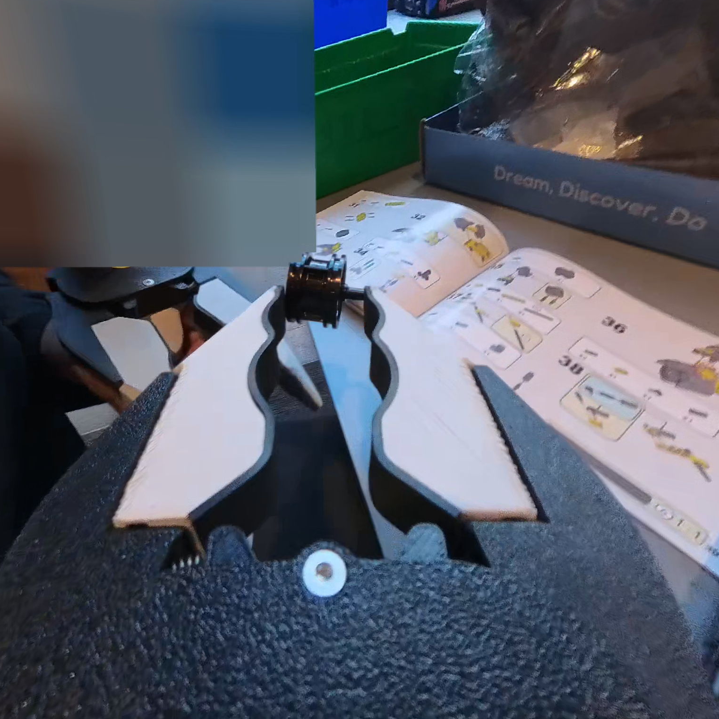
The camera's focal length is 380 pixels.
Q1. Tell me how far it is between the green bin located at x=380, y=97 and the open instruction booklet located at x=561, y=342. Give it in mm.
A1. distance from the green bin located at x=380, y=97 to the open instruction booklet located at x=561, y=342 is roughly 294mm

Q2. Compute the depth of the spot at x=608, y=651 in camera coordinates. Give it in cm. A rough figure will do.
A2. From where the picture was taken, the spot at x=608, y=651 is about 5cm away.

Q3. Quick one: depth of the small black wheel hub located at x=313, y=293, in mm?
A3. Along the camera's viewing axis, the small black wheel hub located at x=313, y=293 is 142mm out.

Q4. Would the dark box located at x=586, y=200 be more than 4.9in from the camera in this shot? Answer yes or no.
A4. Yes.

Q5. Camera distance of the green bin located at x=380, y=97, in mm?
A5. The camera sees the green bin located at x=380, y=97 at a depth of 357mm.

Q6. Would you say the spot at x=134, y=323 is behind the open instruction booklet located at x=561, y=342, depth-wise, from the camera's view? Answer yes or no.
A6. No.

